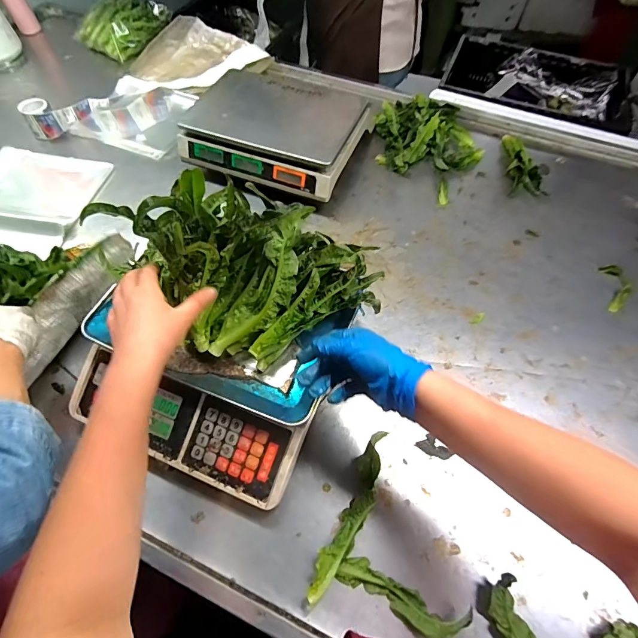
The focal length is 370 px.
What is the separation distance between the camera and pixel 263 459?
0.463m

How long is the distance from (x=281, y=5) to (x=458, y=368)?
3.998 ft

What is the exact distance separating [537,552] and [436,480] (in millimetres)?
139

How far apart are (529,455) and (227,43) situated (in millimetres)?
1204

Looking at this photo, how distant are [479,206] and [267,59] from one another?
70.9cm

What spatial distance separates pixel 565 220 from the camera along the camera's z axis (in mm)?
761

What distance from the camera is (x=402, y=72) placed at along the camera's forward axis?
1059 millimetres

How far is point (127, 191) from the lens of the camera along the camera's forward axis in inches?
31.26

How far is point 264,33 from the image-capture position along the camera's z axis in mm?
1100

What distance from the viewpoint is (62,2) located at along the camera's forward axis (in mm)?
1207

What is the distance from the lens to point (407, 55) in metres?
1.033

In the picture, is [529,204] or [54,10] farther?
[54,10]

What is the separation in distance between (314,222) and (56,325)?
47.0cm

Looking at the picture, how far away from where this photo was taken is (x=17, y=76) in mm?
1012

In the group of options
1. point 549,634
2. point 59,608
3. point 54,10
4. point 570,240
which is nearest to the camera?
point 59,608

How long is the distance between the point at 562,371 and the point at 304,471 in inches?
16.94

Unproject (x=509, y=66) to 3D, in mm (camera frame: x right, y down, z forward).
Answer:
(683, -907, 1328)

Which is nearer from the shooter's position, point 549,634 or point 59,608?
point 59,608

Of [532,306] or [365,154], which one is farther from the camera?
[365,154]

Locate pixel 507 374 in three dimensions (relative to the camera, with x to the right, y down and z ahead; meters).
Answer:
(0.297, 0.087, 0.583)

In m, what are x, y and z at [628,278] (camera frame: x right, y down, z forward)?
(0.554, -0.072, 0.662)

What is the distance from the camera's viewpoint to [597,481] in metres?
0.266

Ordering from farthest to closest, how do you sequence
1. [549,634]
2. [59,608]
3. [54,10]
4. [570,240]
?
[54,10] → [570,240] → [549,634] → [59,608]
